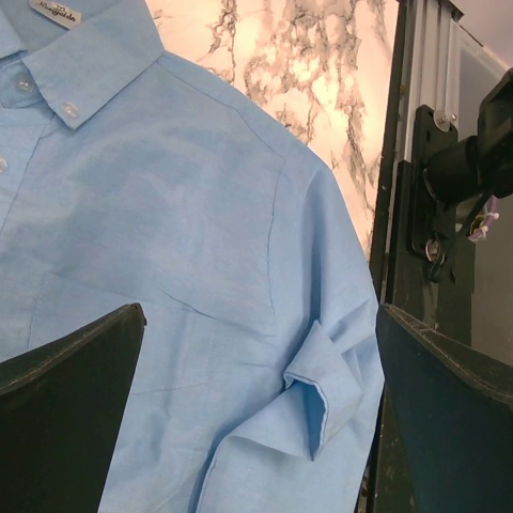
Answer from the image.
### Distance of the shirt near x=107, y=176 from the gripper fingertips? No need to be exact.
Around 18 centimeters, I'd say.

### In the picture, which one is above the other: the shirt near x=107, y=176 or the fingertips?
In the picture, the shirt near x=107, y=176 is above the fingertips.

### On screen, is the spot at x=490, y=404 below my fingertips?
Yes.

